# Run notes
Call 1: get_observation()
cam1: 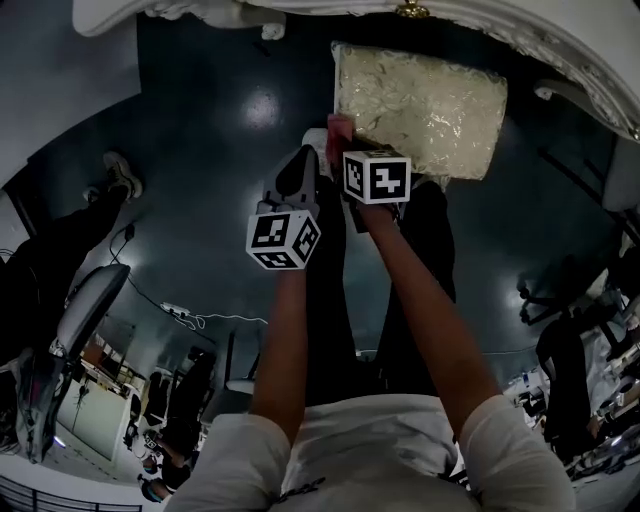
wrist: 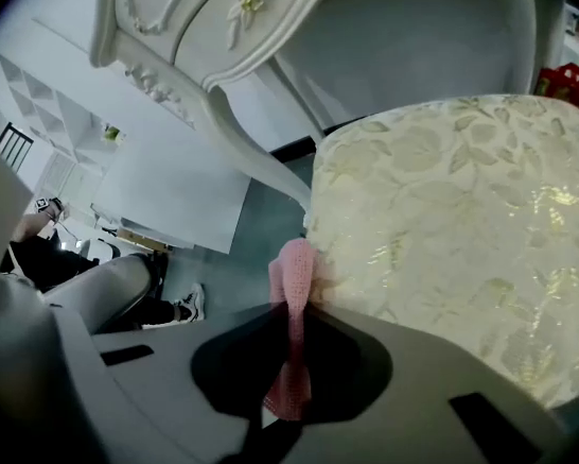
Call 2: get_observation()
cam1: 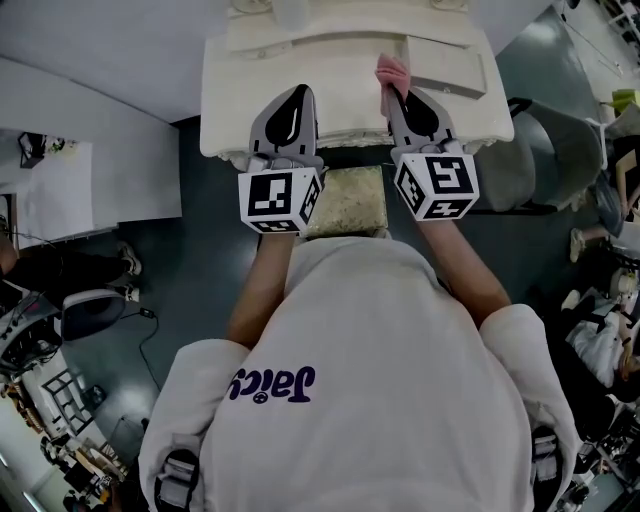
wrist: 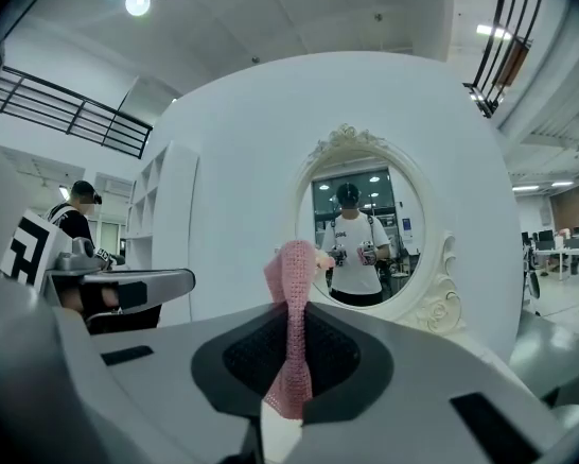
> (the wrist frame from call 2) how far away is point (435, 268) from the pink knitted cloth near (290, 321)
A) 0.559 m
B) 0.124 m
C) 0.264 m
A)
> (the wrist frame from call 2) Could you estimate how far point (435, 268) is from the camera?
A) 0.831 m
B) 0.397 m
B)
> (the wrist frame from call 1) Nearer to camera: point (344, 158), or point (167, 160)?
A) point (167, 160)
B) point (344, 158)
B)
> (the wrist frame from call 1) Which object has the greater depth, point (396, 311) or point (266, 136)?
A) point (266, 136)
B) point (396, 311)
A)
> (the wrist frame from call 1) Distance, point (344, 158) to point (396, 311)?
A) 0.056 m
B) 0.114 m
B)
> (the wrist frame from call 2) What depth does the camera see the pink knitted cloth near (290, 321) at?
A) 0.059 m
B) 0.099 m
B)
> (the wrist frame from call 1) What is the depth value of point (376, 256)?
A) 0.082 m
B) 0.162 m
A)
